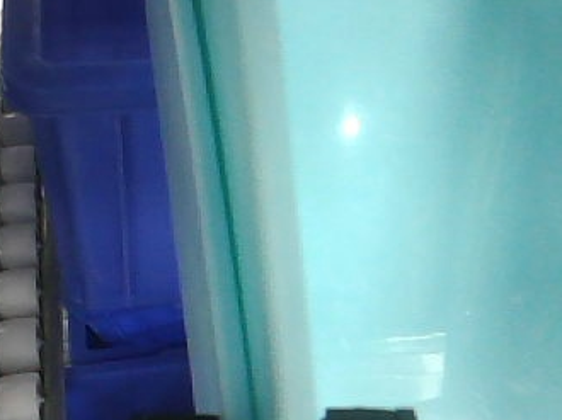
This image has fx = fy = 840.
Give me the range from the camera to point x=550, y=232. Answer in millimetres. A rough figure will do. 234 mm
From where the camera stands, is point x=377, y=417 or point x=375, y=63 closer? point x=377, y=417
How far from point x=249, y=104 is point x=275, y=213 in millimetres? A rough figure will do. 16 mm
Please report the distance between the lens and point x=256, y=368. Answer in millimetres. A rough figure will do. 112 mm
